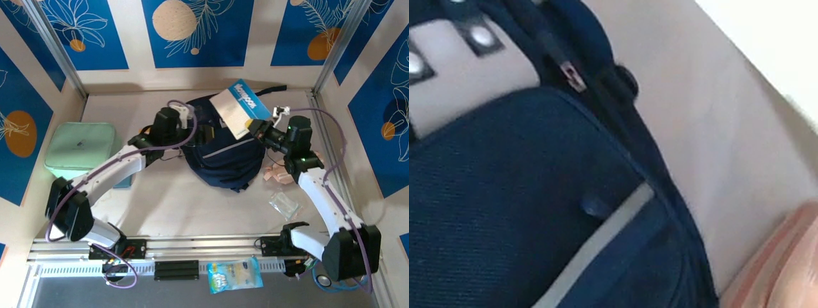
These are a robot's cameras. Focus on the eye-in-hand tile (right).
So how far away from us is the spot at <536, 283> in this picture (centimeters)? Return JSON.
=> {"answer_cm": 28}
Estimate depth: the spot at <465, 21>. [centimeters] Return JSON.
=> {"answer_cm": 35}
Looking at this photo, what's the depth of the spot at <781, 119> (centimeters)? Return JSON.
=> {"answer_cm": 65}
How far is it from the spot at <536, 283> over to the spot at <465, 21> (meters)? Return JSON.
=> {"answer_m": 0.17}
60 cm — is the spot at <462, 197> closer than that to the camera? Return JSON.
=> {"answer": true}
